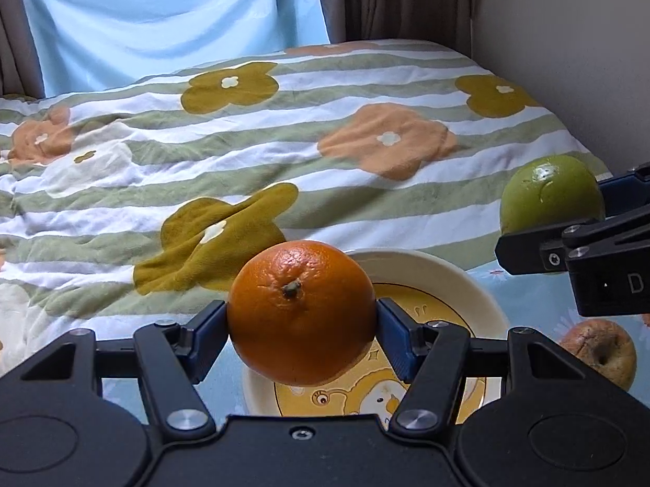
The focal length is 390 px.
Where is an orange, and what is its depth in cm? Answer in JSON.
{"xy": [301, 303], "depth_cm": 12.6}
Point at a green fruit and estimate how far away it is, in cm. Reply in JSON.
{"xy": [550, 190], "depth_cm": 13.6}
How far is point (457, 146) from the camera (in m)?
0.758
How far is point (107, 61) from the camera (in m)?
1.278
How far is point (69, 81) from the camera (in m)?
1.285
